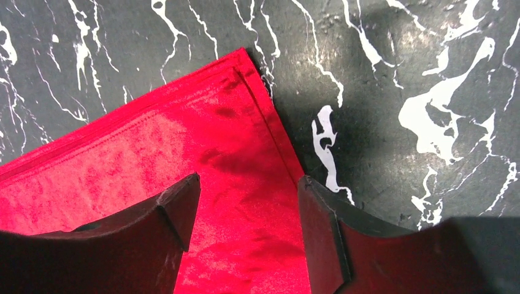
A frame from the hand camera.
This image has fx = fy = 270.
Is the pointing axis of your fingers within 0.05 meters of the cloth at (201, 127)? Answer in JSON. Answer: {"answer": true}
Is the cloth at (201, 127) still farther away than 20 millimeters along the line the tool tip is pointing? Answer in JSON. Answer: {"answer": true}
